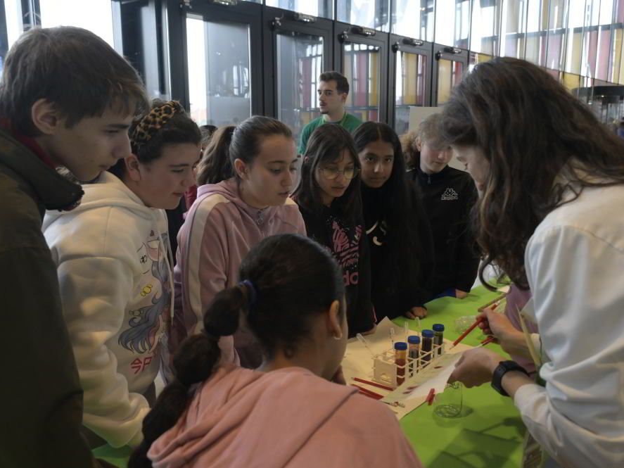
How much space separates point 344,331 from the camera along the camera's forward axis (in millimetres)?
959

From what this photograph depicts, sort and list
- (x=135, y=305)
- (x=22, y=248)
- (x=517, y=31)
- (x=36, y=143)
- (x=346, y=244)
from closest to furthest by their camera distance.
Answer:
(x=22, y=248), (x=36, y=143), (x=135, y=305), (x=346, y=244), (x=517, y=31)

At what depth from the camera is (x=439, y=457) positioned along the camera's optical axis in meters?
1.08

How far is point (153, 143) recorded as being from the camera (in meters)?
1.26

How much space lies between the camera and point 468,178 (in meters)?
2.44

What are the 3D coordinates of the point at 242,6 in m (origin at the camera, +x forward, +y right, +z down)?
(3.81, -0.50, -1.64)

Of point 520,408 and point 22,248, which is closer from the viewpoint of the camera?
point 22,248

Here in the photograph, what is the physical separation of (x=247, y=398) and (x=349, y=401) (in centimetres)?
14

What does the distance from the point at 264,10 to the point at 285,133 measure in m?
2.71

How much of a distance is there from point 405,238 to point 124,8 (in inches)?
99.8

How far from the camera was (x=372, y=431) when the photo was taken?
0.72 m

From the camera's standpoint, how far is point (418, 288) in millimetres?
2087

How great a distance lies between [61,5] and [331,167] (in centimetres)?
215

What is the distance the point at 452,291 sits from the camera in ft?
7.14

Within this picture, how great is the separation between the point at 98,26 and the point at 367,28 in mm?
2551

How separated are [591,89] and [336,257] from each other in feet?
20.3

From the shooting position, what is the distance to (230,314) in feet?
2.73

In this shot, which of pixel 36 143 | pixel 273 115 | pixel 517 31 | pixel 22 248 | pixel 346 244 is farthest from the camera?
pixel 517 31

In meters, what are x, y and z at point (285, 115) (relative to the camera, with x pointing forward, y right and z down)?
(4.37, -0.22, -0.98)

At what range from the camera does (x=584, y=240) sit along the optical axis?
759 mm

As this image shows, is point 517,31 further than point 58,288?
Yes

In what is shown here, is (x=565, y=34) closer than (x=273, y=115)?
No

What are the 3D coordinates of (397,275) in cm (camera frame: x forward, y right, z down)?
(207, 34, 16)
